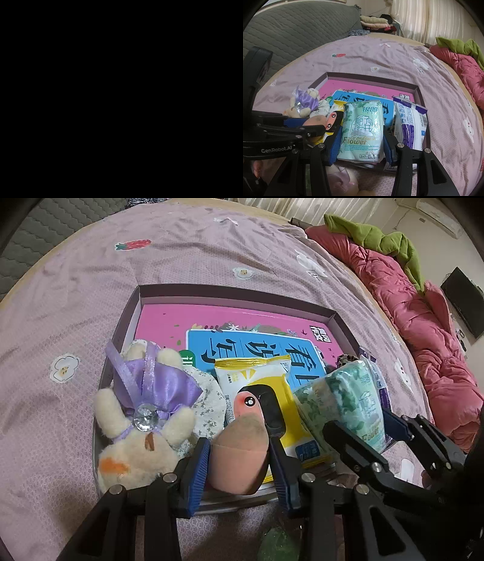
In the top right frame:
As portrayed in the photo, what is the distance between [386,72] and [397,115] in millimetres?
227

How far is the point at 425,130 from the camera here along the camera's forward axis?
0.374ft

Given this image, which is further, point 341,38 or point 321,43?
point 341,38

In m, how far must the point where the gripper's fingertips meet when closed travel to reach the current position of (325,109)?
0.10

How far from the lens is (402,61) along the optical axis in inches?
14.76

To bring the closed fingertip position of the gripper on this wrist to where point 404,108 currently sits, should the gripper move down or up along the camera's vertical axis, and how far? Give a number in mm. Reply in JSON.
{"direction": "up", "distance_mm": 29}

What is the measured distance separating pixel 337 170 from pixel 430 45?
4.674ft

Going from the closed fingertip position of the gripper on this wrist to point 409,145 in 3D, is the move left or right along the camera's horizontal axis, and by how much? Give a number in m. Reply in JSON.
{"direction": "right", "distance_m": 0.059}

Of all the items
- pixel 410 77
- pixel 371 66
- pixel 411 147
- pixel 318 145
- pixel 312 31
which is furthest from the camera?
pixel 312 31

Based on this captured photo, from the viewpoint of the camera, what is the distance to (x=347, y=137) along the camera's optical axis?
9.8 centimetres

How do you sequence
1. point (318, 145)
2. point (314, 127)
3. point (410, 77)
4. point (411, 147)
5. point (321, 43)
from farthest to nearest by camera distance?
point (321, 43)
point (410, 77)
point (314, 127)
point (411, 147)
point (318, 145)

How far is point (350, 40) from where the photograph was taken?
0.64m

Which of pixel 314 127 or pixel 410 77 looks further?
pixel 410 77

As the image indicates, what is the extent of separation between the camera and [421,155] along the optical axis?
0.204ft

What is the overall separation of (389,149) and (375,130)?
0.096 feet

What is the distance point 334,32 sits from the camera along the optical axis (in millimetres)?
769

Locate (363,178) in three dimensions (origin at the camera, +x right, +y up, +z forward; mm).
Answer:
(2, -119, 112)

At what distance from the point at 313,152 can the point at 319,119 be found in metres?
0.09

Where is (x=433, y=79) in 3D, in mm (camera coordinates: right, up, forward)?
(295, 98, 291)

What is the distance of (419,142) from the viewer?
101 millimetres

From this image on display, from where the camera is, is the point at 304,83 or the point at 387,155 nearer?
the point at 387,155

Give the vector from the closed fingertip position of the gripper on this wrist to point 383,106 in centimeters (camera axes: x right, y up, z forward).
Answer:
(5.1, 3.0, 8.8)

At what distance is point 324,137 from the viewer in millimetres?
146

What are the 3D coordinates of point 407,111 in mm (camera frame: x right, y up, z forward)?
(66, -12, 124)

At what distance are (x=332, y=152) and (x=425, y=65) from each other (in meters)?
0.51

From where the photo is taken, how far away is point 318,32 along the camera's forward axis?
0.59 metres

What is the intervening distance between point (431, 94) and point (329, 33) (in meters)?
1.01
